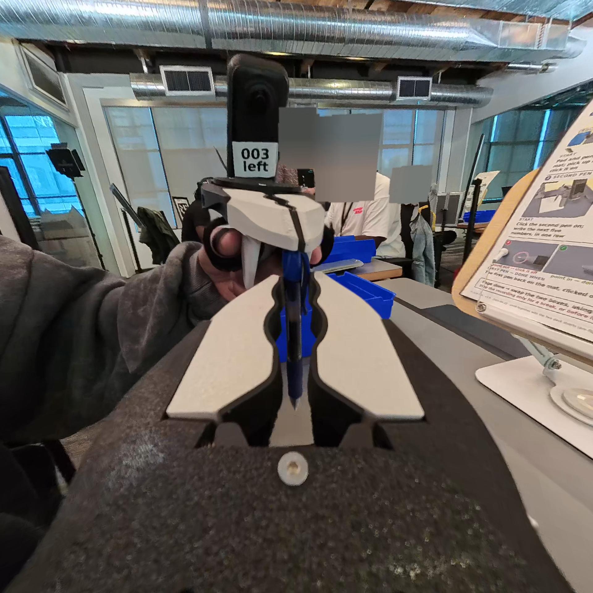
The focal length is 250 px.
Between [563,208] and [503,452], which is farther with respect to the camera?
[563,208]

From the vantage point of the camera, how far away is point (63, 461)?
60.2cm

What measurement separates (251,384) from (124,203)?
209.4cm

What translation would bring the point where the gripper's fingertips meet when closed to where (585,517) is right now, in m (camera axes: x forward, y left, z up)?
(0.080, -0.261, -0.209)

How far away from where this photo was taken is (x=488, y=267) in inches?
14.42

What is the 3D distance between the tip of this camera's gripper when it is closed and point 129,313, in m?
0.211

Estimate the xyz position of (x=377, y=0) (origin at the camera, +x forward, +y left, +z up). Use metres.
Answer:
(3.036, -0.989, 3.613)

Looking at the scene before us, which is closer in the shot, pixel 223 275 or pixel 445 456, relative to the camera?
pixel 445 456

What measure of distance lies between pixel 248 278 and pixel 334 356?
95 mm

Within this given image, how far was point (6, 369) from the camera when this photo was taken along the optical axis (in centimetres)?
23.2

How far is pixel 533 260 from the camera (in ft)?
1.046

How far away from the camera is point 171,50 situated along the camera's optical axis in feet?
11.150

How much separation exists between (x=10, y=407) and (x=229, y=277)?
0.256 metres

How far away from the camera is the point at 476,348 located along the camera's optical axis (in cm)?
47.9

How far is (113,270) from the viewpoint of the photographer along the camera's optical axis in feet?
14.261

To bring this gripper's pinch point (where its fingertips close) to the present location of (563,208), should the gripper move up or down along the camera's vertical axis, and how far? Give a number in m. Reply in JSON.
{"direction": "up", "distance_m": 0.099}

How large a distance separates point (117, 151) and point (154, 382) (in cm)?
564.2

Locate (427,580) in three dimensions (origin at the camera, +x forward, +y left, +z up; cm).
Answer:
(3.7, -2.0, -4.2)

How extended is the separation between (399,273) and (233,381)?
1002 millimetres

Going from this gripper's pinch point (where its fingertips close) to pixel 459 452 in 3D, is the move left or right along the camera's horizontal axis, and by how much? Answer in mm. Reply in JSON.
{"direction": "right", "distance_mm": 37}

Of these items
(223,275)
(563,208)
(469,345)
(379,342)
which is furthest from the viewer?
(469,345)

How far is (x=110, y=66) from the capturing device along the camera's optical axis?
11.474 feet

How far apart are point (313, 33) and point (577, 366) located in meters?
3.727

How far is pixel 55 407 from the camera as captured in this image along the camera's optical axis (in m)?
0.275

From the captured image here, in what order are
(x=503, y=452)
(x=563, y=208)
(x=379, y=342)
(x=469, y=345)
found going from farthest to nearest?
1. (x=469, y=345)
2. (x=563, y=208)
3. (x=503, y=452)
4. (x=379, y=342)

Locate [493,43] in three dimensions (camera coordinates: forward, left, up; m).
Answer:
(3.146, -2.494, 3.204)

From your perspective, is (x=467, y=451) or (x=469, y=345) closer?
(x=467, y=451)
